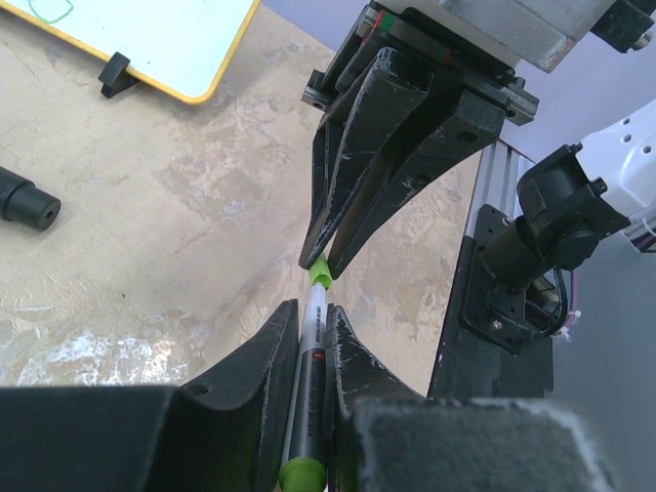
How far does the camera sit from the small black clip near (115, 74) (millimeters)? 354mm
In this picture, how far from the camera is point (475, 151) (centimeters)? 16cm
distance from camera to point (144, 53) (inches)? 15in
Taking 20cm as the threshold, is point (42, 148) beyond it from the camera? yep
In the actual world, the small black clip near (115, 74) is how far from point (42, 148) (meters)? 0.09m
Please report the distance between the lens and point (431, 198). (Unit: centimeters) 50cm
